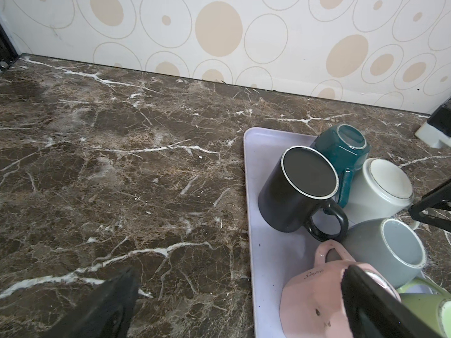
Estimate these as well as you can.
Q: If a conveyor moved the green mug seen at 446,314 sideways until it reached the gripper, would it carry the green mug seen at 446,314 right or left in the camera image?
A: left
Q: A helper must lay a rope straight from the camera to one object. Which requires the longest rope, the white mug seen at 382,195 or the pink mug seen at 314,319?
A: the white mug
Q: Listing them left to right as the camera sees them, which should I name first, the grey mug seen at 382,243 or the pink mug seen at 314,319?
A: the pink mug
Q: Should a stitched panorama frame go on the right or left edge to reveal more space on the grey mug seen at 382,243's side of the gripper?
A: right
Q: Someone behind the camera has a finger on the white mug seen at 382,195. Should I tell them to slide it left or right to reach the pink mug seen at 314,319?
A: left
